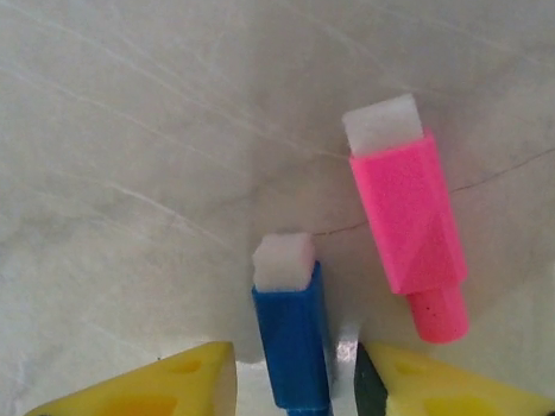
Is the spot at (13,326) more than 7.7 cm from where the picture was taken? Yes
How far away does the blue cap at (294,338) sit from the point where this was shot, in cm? 8.1
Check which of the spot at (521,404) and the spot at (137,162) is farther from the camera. spot at (137,162)
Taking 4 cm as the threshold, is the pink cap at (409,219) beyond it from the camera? Yes
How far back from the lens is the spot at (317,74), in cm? 7.7
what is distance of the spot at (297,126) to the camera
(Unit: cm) 8.1
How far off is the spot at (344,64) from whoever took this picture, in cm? 7.6
